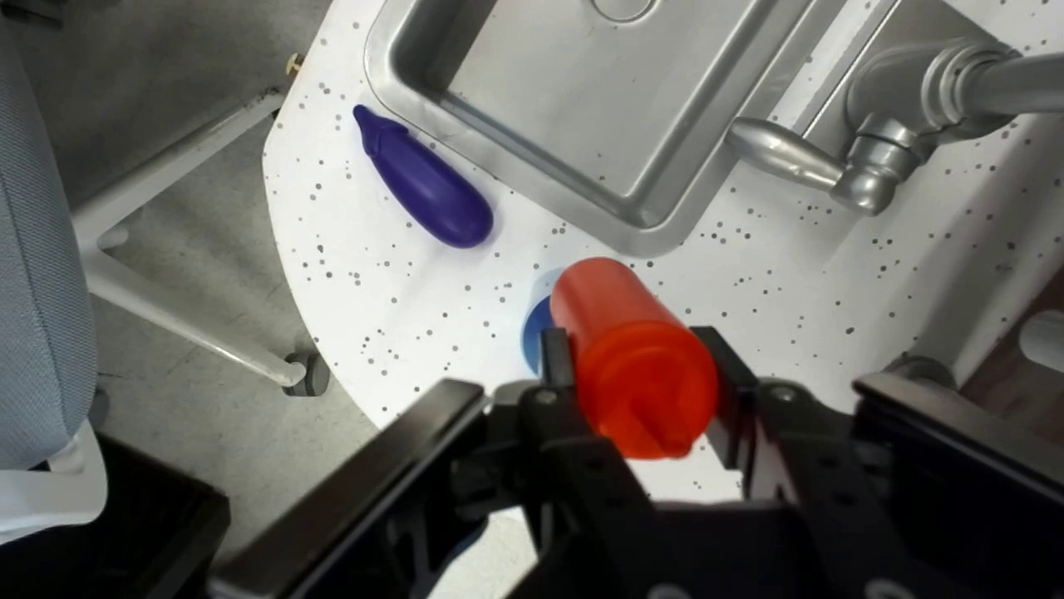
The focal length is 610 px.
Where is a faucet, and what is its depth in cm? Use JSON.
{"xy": [906, 108], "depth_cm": 24.2}
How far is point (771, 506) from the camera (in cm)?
9.3
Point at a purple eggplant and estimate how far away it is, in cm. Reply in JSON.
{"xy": [432, 187], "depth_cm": 28.5}
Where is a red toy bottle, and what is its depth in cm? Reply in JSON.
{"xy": [636, 365], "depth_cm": 14.0}
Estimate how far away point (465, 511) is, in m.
0.115
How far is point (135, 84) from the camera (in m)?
0.813
